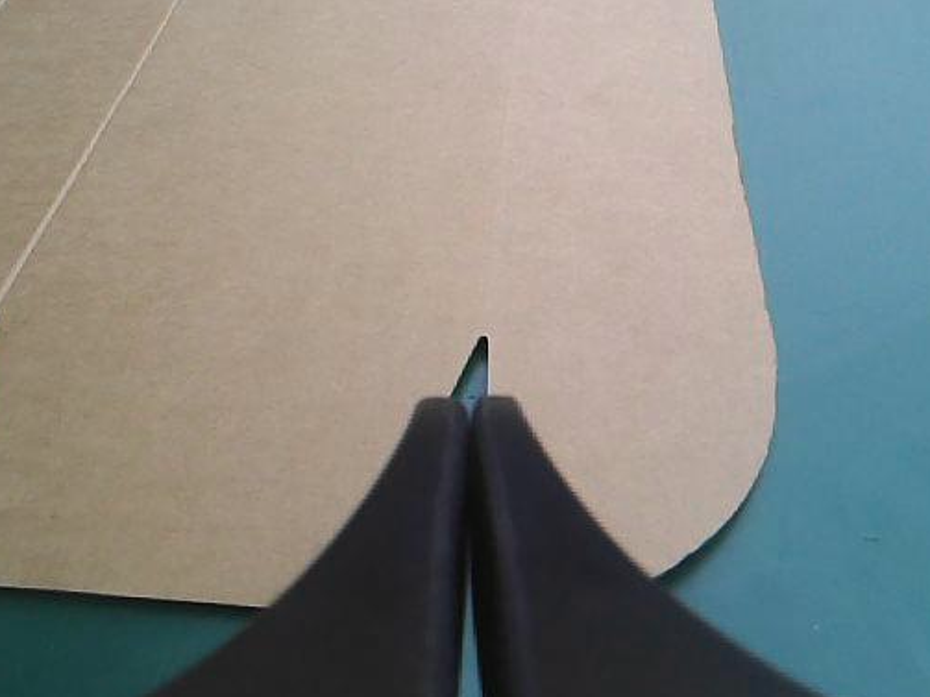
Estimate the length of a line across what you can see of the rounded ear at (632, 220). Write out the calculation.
Physical span ≈ 9.3 cm
Edge pixels: (503, 220), (749, 220)
Span in pixels = 749 − 503 = 246 px
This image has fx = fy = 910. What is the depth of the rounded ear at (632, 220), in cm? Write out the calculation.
Depth = focal length × physical span ÷ span in pixels = 910 × 9.3 ÷ 246 = 34.4 cm
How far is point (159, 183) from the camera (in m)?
0.355
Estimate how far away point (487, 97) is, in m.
0.392
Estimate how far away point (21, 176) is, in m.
0.356
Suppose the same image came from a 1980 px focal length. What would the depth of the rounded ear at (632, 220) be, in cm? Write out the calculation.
Depth = focal length × physical span ÷ span in pixels = 1980 × 9.3 ÷ 246 = 74.9 cm
